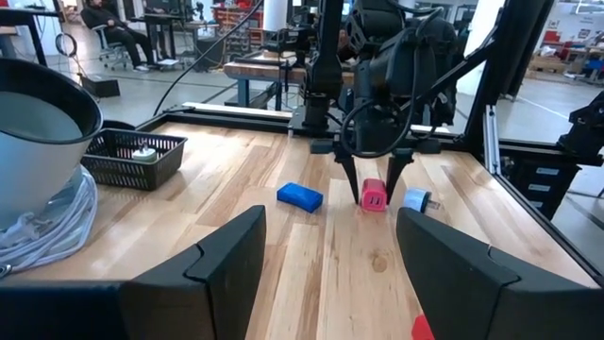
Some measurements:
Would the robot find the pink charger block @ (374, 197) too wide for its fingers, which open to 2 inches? nope
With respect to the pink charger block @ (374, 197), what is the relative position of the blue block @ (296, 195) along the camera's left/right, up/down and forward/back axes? 4 inches to the left / 0 inches up / 0 inches forward
